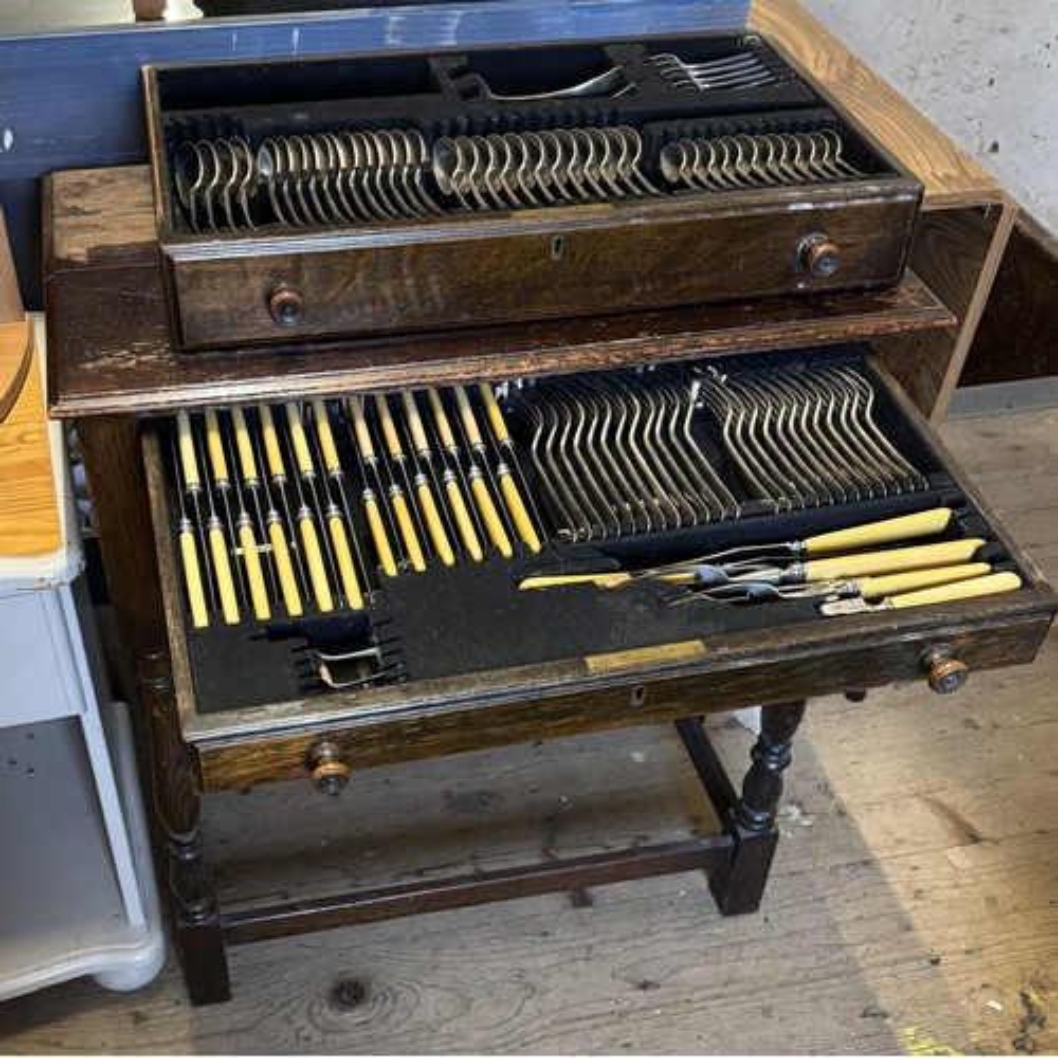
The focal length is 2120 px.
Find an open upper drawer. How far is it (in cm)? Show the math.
Location: (508, 187)
Endpoints: (159, 199), (915, 180)
Size in pixels = sqrt((915 - 159)^2 + (199 - 180)^2) = 756 px
True size ≈ 55.6 cm
Distance from the camera = focal length * true size / size in pixels = 2120 * 55.6 / 756 = 155.9 cm
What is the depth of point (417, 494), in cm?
153.5
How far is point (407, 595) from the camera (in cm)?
144.1
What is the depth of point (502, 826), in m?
1.966
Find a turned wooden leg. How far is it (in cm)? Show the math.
Location: (183, 838)
Endpoints: (153, 652), (212, 999)
Size in pixels = sqrt((212 - 153)^2 + (999 - 652)^2) = 352 px
True size ≈ 27.4 cm
Distance from the camera = focal length * true size / size in pixels = 2120 * 27.4 / 352 = 165.0 cm
